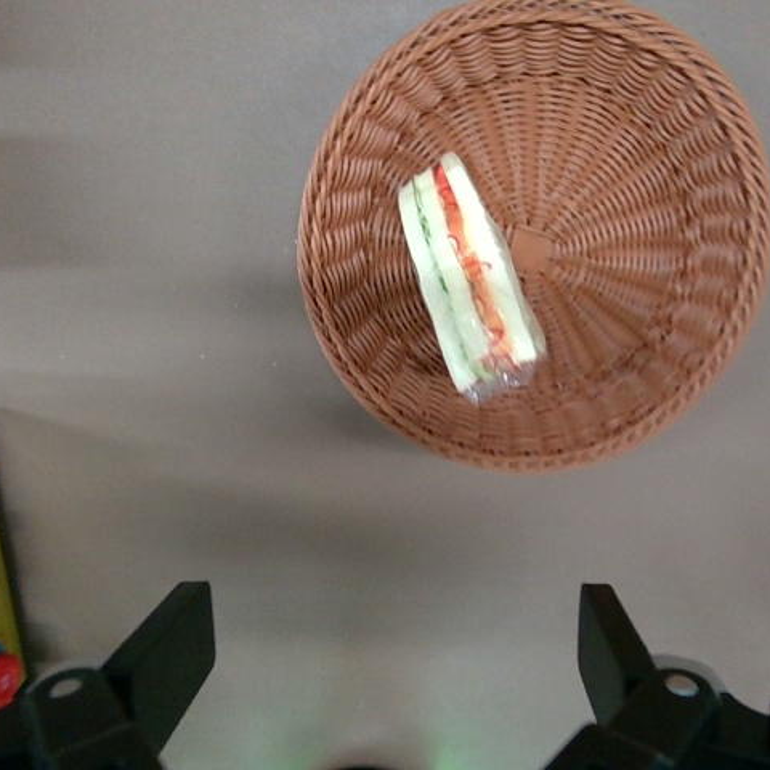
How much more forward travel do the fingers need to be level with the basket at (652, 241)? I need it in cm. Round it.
28 cm
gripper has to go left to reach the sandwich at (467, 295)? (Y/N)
N
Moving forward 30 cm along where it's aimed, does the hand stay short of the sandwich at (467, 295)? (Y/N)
N
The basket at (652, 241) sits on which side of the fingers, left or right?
right
